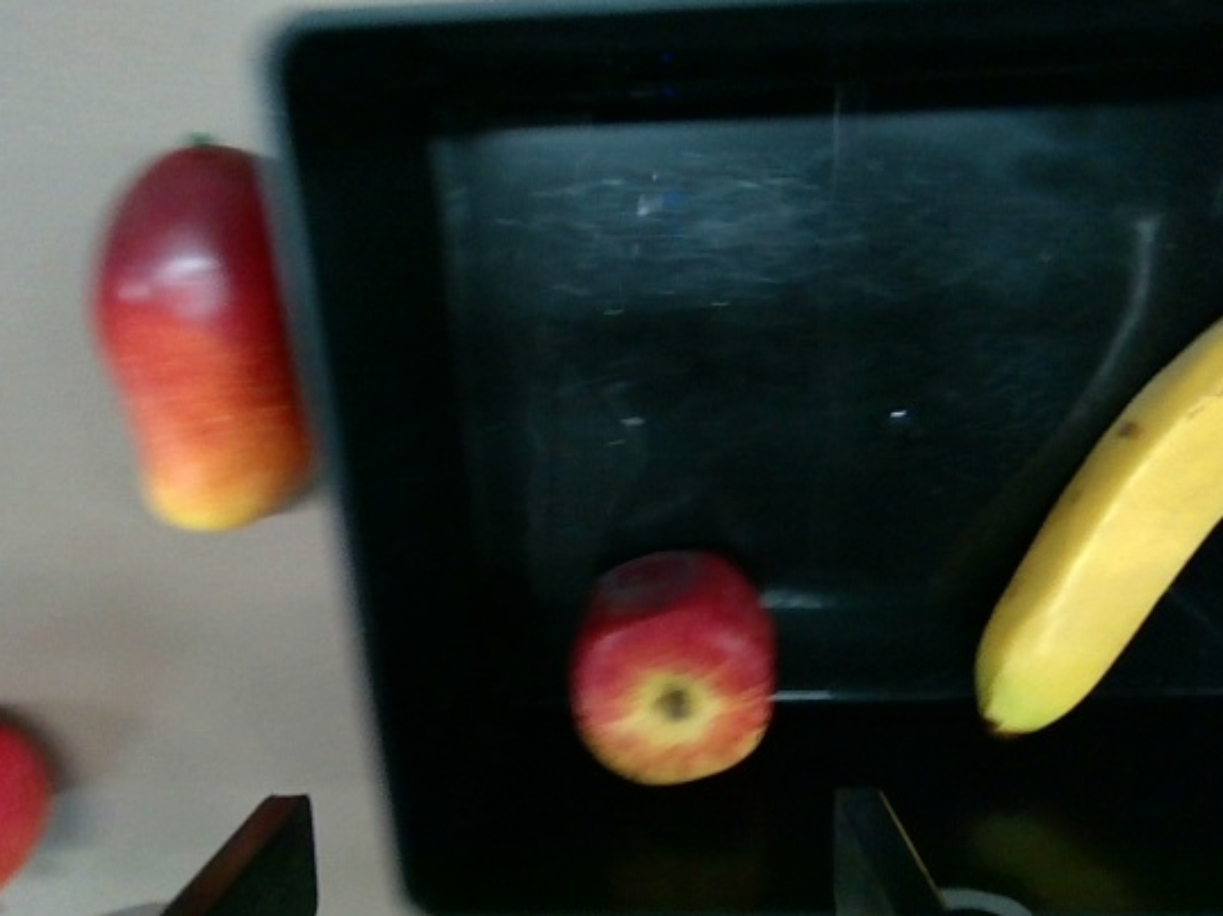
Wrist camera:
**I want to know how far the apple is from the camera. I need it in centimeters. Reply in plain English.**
The depth is 26 centimeters.

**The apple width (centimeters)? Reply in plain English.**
Best guess: 6 centimeters.

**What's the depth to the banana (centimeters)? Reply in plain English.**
Maybe 27 centimeters.

